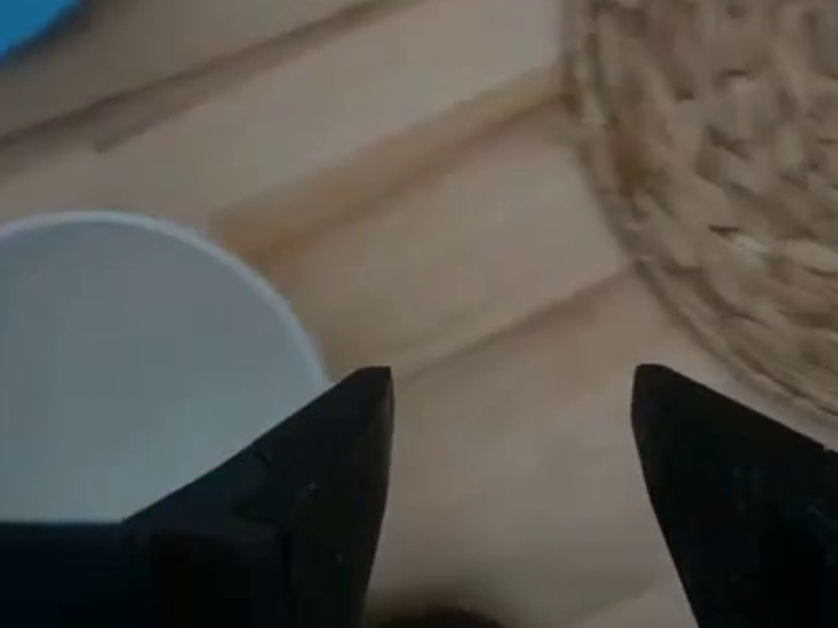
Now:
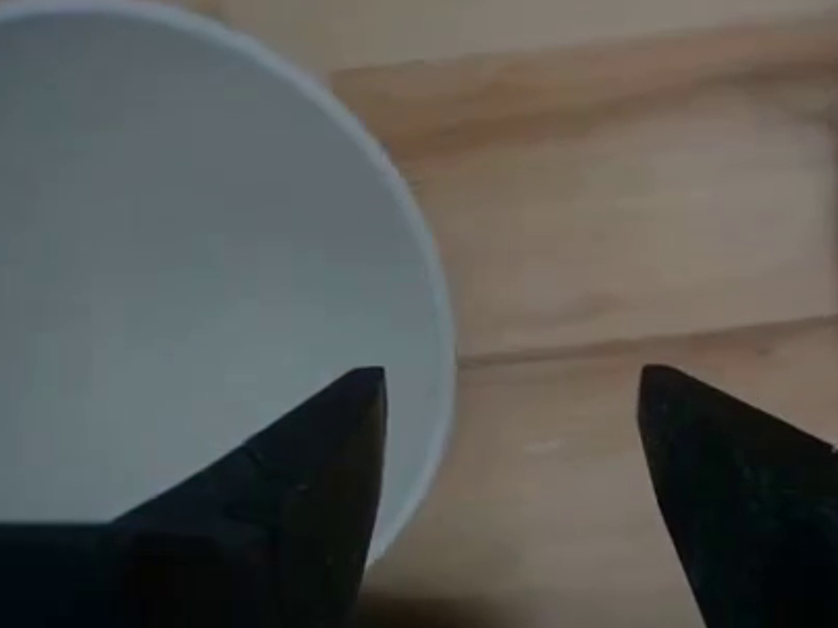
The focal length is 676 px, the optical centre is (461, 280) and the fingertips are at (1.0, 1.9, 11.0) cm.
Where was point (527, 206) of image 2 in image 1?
[372, 266]
